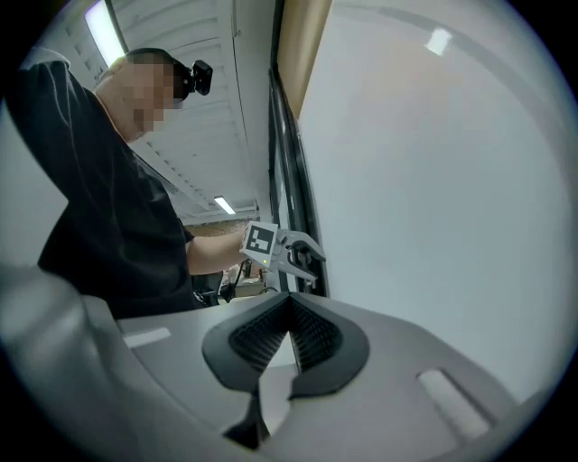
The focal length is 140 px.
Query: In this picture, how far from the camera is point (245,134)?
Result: That's 154.9cm.
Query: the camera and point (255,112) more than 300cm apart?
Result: No
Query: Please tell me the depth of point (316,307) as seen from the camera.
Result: About 8.2cm.
